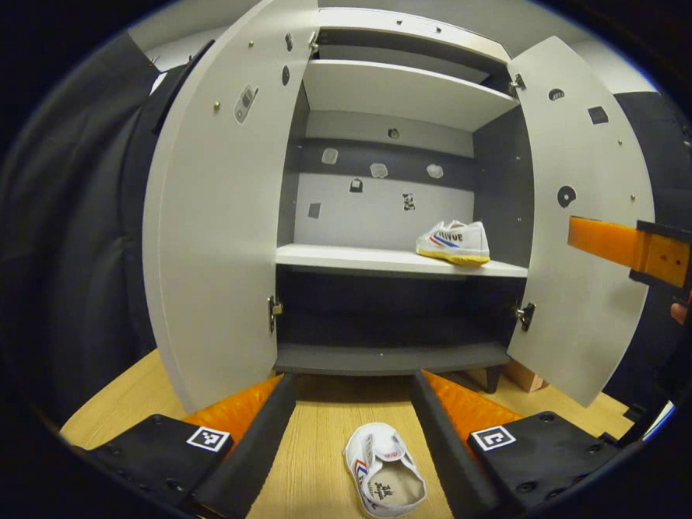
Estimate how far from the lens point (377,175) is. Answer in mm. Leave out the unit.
602
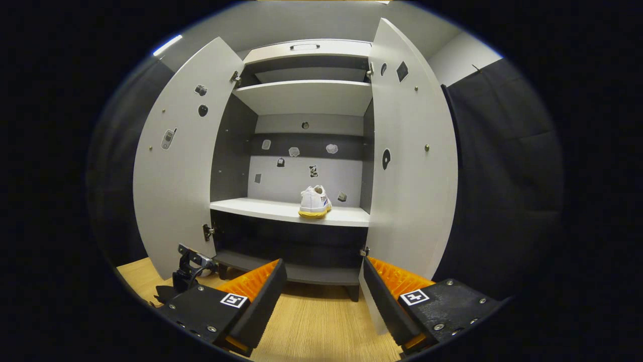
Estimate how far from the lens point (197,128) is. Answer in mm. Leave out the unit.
319
